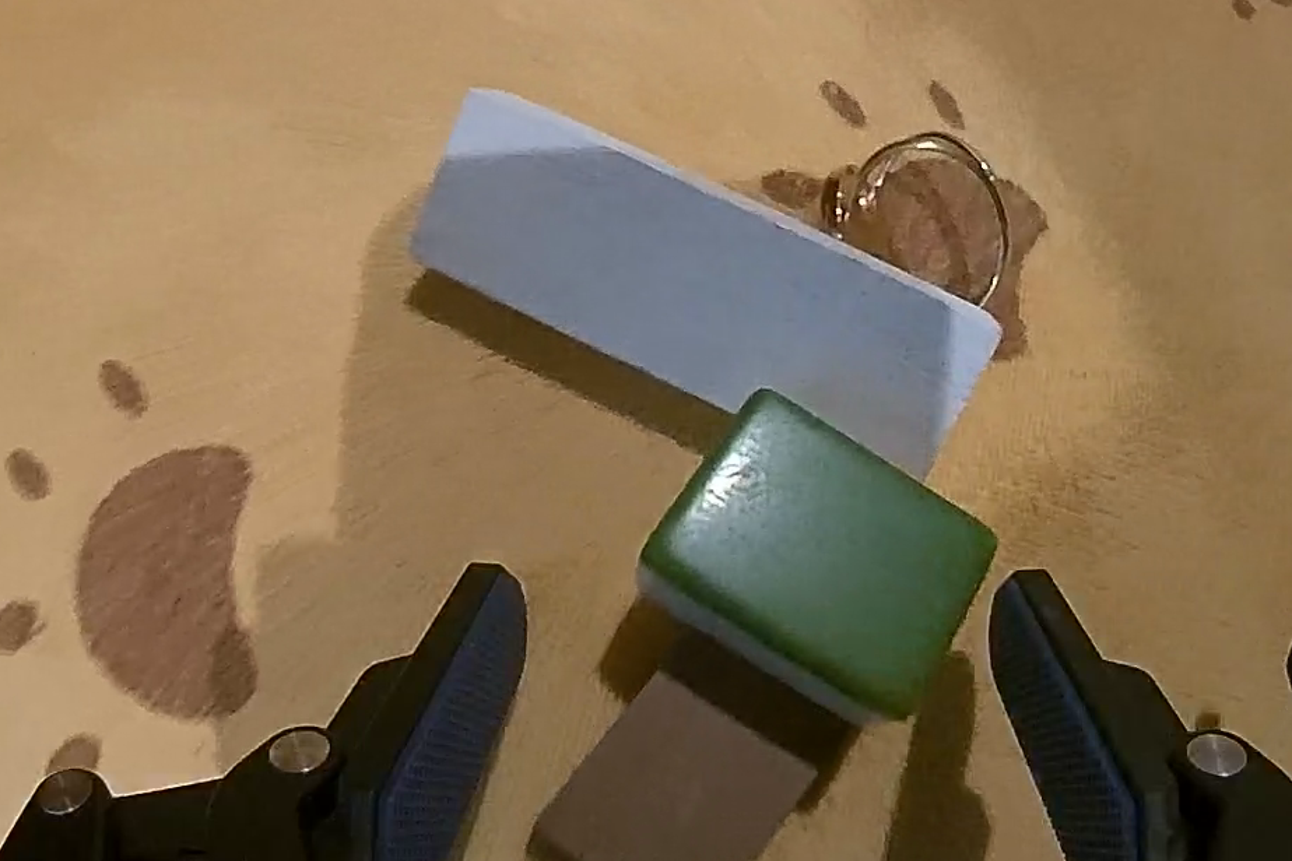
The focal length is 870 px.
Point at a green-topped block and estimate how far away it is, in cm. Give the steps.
Location: (817, 558)
Edge pixels: (689, 482), (949, 644)
Size in the image = √((949 − 689)² + (644 − 482)²) = 306 px
Physical size ≈ 3.8 cm
Distance from the camera = focal length × physical size ÷ size in the image = 870 × 3.8 ÷ 306 = 10.8 cm
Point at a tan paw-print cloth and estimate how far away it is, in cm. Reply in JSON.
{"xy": [102, 432], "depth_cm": 11.5}
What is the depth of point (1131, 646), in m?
0.139
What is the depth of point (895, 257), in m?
0.160
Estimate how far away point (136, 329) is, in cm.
12.3
